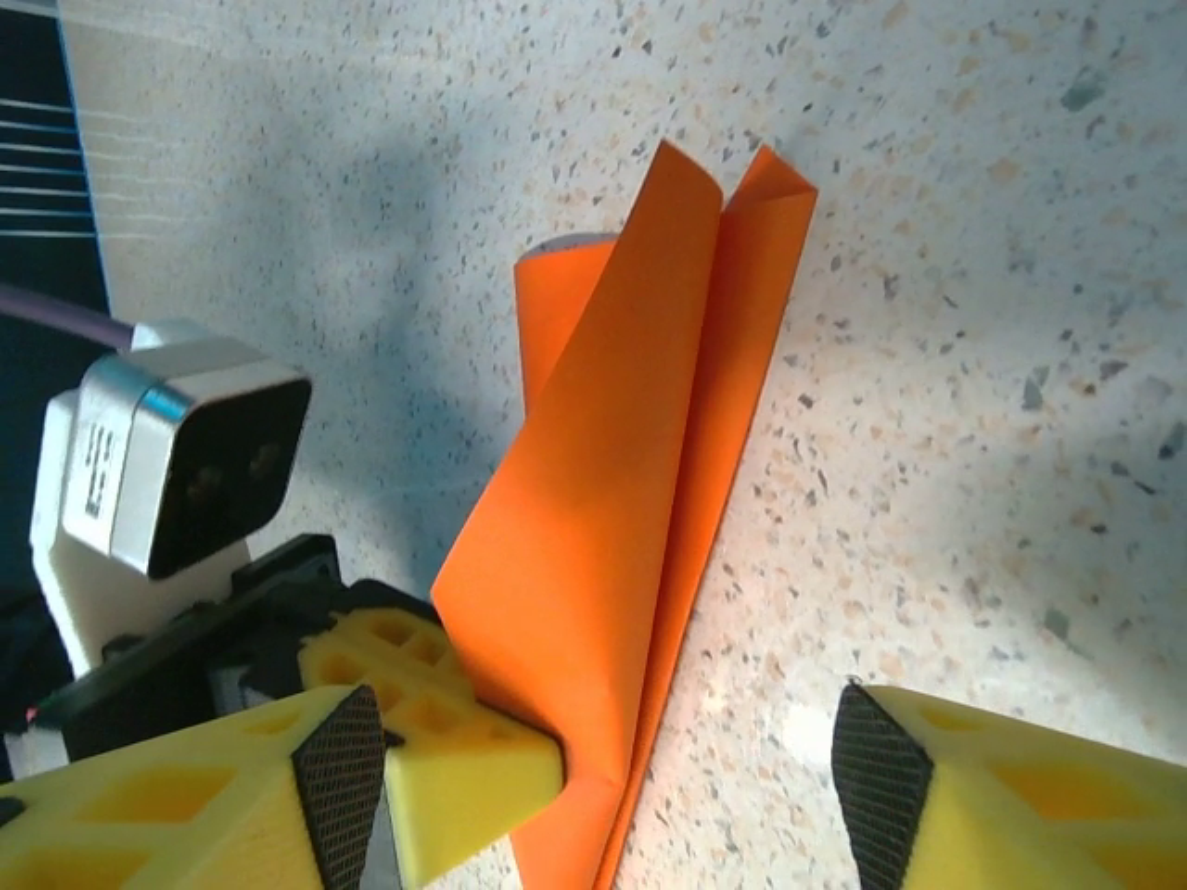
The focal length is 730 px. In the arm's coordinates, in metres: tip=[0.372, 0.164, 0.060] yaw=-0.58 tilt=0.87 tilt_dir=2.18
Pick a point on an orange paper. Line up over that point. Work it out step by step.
Orange paper: at (570, 575)
Where the gripper would land: (823, 614)
Offset right in the image ≈ -0.033 m
Offset up in the image ≈ 0.007 m
Image right, in the arm's axes = (cos(yaw), sin(yaw)) = (cos(-0.58), sin(-0.58)) = (0.836, -0.548)
Image up, in the arm's axes = (-sin(yaw), cos(yaw)) = (0.548, 0.836)
Move = offset right * image right + offset up * image up = -0.033 * (0.836, -0.548) + 0.007 * (0.548, 0.836) = (-0.024, 0.024) m
New position = tip + move = (0.372, 0.164) + (-0.024, 0.024) = (0.348, 0.188) m
Distance to move = sqrt((-0.024)^2 + 0.024^2) = 0.034 m
Lined up before moving (within 0.02 m)? 0.034 >= 0.02, so no
